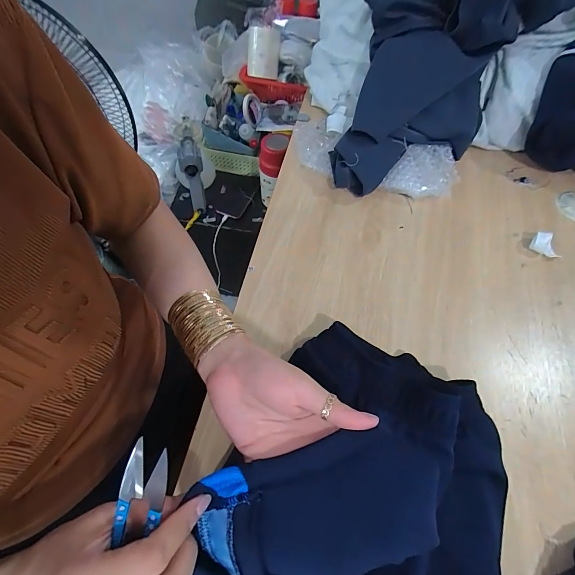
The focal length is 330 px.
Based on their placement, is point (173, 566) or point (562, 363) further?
point (562, 363)

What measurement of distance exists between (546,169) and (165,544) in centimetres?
74.8

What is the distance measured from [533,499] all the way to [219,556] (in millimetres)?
334

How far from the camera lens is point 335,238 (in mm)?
495

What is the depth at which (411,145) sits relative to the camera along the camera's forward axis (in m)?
0.523

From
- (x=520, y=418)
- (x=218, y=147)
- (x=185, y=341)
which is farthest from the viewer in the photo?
(x=218, y=147)

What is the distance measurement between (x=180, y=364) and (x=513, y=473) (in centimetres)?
42.5

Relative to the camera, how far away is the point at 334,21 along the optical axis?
2.158ft

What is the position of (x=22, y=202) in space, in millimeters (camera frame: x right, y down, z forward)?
(-137, -44, 170)

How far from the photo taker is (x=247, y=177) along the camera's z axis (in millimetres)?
1029

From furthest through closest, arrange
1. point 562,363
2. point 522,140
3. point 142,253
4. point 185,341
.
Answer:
1. point 522,140
2. point 562,363
3. point 142,253
4. point 185,341

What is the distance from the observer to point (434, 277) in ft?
1.557

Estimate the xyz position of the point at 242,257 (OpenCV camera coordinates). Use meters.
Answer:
(-0.121, -0.081, 0.893)

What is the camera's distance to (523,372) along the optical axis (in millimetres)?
416

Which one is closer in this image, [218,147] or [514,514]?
[514,514]

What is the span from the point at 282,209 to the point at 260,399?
339 mm

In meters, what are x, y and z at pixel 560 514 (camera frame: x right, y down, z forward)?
(0.284, 0.236, 0.343)

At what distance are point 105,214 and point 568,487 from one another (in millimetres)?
533

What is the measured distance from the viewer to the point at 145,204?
1.005 feet

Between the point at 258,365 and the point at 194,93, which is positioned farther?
the point at 194,93

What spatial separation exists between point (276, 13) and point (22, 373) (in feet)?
4.282

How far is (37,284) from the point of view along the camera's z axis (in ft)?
0.594

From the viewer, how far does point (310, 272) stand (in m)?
0.470
